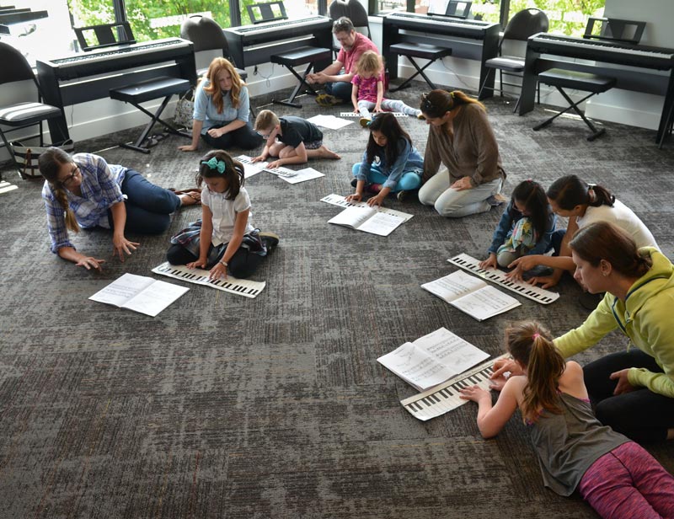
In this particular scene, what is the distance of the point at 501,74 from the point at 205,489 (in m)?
5.38

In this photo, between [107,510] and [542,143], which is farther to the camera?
[542,143]

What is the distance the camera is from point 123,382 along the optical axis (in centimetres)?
271

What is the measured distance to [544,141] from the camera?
5.34 metres

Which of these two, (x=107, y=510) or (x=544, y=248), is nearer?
(x=107, y=510)

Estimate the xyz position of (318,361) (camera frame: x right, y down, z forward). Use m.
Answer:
(-0.08, 0.45, 2.81)

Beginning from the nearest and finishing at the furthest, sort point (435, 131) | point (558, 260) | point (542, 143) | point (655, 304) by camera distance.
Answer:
point (655, 304)
point (558, 260)
point (435, 131)
point (542, 143)

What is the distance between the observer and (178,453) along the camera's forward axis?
234cm

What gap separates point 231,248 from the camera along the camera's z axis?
337cm

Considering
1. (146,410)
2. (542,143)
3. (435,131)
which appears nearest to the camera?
(146,410)

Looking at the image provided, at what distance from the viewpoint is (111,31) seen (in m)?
5.42

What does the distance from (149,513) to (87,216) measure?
7.07 feet

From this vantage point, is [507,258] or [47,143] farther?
[47,143]

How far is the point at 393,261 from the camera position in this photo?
3.59m

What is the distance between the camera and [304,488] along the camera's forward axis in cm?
219

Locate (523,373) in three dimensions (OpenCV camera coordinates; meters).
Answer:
(0.66, 0.40, 2.24)

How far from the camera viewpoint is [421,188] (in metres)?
4.25

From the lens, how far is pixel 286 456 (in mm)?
2322

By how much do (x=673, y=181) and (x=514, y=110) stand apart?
1916 mm

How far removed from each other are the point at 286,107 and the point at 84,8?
200 cm

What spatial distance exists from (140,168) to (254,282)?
2.09m

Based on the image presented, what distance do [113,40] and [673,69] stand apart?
4.59 metres

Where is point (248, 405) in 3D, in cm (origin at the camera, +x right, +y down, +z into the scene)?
(-36, 59, 257)
